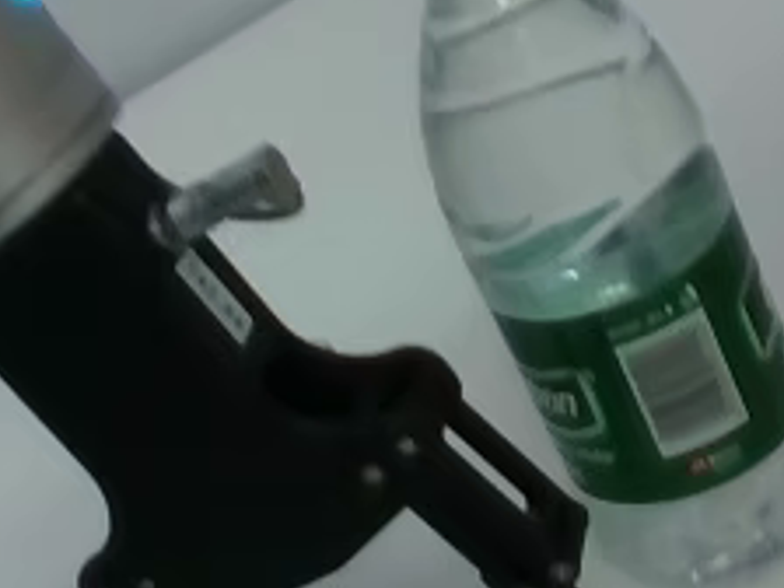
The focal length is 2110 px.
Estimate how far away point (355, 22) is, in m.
0.911
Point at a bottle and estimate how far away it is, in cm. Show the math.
Position in the image: (575, 166)
Opposite edges: (467, 259), (717, 158)
Apparent span = sqrt((717 - 467)**2 + (259 - 158)**2) = 270 px
Real span ~ 5.8 cm
Distance = focal length * real span / apparent span = 2110 * 5.8 / 270 = 45.3 cm
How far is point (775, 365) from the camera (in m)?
0.472
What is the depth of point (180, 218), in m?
0.406
